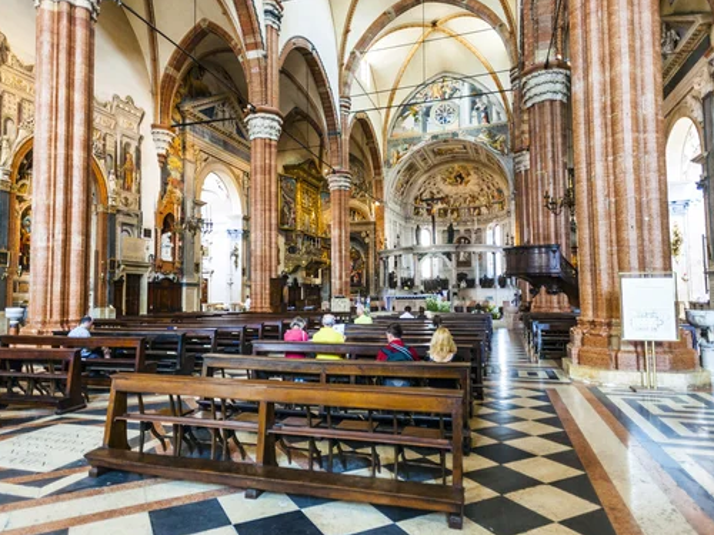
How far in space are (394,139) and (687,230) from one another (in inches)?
656

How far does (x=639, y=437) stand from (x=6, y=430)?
5.77 meters

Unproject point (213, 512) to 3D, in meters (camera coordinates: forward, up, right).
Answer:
(2.67, -1.41, -0.82)

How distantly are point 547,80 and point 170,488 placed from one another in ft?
44.7

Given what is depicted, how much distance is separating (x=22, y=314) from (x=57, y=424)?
668 centimetres

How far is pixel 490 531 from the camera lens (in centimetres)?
252

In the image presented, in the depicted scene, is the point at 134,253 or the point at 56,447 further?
the point at 134,253

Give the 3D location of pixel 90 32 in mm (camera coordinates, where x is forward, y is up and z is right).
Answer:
(8643, 4413, -4993)

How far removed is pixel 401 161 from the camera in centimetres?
3061

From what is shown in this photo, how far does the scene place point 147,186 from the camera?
17.9 meters

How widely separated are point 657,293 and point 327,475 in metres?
5.38

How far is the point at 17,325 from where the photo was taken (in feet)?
30.5

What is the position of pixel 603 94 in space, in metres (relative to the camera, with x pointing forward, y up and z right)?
(7.08, 2.54, 3.61)

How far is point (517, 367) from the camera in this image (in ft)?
27.9

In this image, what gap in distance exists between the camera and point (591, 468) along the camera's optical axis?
3.47 metres

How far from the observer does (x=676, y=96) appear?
18.0 m

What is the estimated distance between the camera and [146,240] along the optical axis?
1757 cm

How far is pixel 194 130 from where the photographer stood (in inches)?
796

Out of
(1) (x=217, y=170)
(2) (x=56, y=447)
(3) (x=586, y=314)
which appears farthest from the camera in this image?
(1) (x=217, y=170)

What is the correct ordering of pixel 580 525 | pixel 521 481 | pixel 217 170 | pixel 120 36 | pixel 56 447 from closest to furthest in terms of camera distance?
1. pixel 580 525
2. pixel 521 481
3. pixel 56 447
4. pixel 120 36
5. pixel 217 170

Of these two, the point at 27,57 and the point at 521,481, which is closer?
the point at 521,481

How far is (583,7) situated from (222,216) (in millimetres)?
19726

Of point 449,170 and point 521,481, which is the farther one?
point 449,170
